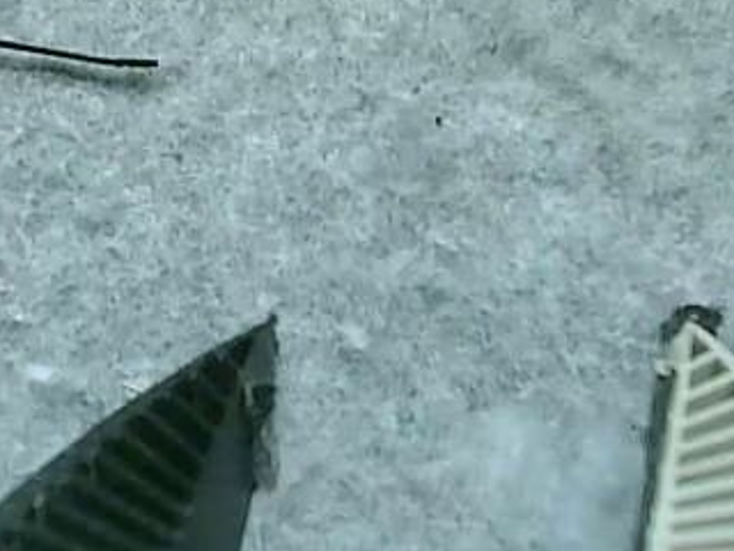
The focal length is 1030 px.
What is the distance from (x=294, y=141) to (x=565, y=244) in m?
0.047

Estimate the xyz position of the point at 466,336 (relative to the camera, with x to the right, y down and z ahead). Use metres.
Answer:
(0.016, 0.010, 0.167)

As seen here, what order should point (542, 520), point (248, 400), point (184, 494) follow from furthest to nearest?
point (542, 520), point (248, 400), point (184, 494)

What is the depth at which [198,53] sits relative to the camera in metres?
0.173

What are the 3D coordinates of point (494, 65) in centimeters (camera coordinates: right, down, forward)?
(2.1, -3.4, 16.8)

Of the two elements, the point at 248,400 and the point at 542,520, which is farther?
the point at 542,520

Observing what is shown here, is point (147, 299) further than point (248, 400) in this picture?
Yes

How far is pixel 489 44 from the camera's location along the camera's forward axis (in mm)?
168

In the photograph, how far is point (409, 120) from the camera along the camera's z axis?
0.169 metres

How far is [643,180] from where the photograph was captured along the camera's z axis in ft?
0.543

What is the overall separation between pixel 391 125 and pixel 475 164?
15 millimetres

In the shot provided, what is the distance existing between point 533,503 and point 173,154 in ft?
0.265

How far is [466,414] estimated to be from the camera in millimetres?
166

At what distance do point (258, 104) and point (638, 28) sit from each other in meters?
0.063

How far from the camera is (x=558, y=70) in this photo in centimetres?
16.7

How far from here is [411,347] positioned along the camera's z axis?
167mm

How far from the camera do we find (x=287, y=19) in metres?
0.172

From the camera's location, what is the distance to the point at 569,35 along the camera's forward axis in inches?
6.60

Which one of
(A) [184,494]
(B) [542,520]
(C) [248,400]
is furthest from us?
(B) [542,520]

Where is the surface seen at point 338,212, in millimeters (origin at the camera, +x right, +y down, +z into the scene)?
(-5, -10, 169)

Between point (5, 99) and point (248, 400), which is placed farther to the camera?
point (5, 99)

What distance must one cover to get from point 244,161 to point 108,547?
0.288 feet

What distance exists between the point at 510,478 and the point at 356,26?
0.077 m
